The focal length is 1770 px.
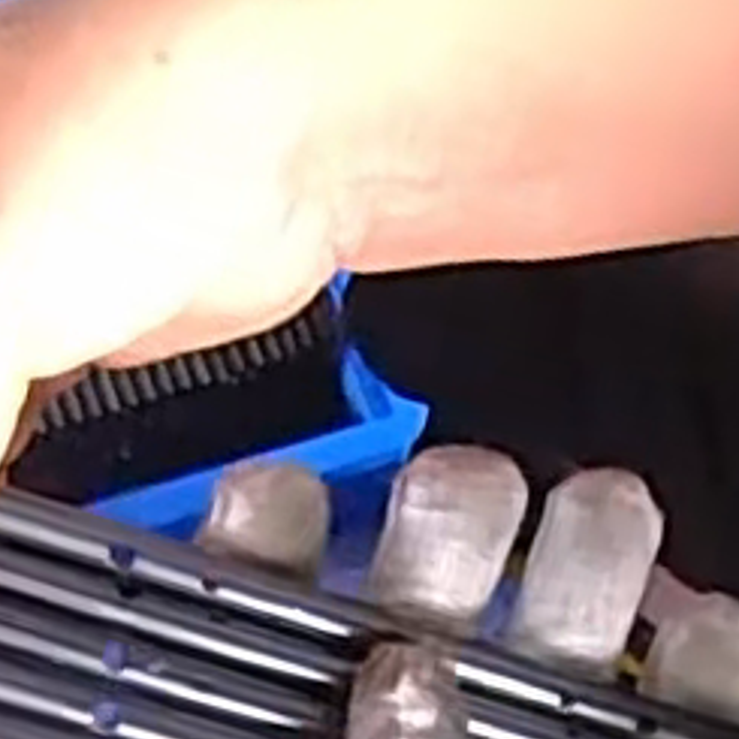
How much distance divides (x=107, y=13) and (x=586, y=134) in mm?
80

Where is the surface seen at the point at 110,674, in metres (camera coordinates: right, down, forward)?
(-0.039, 0.046, 0.263)

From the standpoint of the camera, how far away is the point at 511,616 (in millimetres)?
286

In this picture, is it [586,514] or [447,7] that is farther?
[586,514]

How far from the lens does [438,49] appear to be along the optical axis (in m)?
0.26

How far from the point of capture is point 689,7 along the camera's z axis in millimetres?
270

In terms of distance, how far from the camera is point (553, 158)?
0.28 meters

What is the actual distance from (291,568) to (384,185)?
61mm

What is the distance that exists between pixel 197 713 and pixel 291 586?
24 millimetres

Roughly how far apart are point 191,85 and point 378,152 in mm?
35

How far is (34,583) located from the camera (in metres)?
0.26

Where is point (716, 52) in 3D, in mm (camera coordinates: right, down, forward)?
(53, -49, 276)

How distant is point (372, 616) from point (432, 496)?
2.1cm

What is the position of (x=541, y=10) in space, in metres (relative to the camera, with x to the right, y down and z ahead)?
(0.025, -0.052, 0.263)

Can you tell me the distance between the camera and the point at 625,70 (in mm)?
273

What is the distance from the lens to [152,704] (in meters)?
0.26

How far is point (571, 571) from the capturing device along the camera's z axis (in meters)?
0.28

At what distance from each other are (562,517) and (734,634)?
0.04m

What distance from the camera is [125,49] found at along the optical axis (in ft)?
0.78
